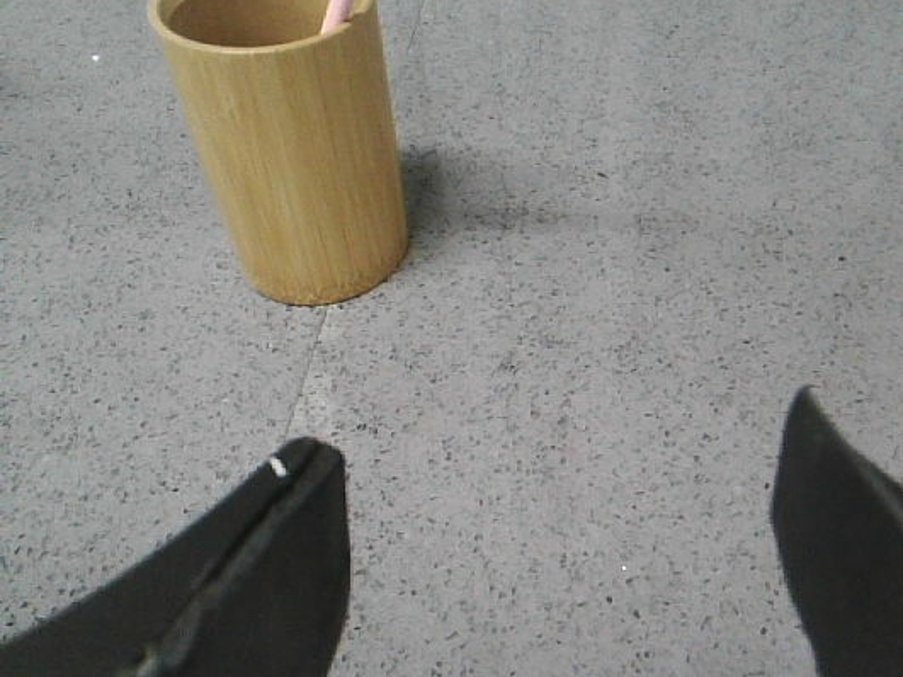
<question>To shove the cup toward the middle of the image, which side of it do you press on, right or left?</question>
<answer>Left.</answer>
<question>If the cup were slid sideways to the farther side edge of the photo, which edge would it reach, right or left?</question>
<answer>Right.</answer>
